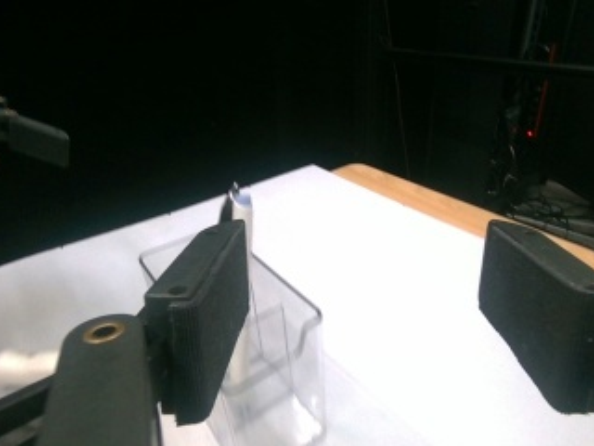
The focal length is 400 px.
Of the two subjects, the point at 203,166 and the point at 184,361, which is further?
the point at 203,166

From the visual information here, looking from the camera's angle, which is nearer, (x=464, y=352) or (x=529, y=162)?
(x=464, y=352)

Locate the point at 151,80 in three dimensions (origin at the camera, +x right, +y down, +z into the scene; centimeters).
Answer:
(-36.8, -36.1, 104.5)

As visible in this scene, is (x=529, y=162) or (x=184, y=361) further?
(x=529, y=162)

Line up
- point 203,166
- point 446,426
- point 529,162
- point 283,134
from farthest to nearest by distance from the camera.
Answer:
point 529,162
point 283,134
point 203,166
point 446,426

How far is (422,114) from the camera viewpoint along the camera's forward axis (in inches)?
58.77

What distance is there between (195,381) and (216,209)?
0.497 meters

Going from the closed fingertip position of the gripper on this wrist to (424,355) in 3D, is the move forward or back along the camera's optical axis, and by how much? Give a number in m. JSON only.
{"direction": "forward", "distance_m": 0.198}

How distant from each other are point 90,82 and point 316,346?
3.187ft

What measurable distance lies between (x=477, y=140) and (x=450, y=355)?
4.535 ft

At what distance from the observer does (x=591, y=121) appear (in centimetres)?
154.8

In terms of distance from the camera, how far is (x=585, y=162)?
160.5cm

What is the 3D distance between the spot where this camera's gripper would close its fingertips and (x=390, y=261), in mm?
323

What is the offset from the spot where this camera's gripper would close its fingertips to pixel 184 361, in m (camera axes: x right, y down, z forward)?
(-0.035, 0.015, -0.043)

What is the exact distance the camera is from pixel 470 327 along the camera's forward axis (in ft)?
1.083

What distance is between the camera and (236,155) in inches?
49.93

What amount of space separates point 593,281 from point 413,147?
5.175 feet

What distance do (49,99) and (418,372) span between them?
0.972 metres

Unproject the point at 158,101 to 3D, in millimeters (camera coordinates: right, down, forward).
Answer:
(-358, -317, 1071)

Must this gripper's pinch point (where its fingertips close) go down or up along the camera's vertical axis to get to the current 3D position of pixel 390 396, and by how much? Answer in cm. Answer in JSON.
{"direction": "down", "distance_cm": 11.5}

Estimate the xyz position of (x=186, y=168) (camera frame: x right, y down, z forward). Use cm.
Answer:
(-31.3, -15.6, 117.0)

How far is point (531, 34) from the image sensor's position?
1691 millimetres

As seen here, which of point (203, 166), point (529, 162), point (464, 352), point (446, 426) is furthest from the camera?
point (529, 162)

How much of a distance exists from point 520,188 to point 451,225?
5.485ft

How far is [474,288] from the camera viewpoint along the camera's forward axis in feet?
1.223

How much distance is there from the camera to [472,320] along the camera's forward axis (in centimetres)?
33.7

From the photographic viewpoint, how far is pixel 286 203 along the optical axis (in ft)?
1.829
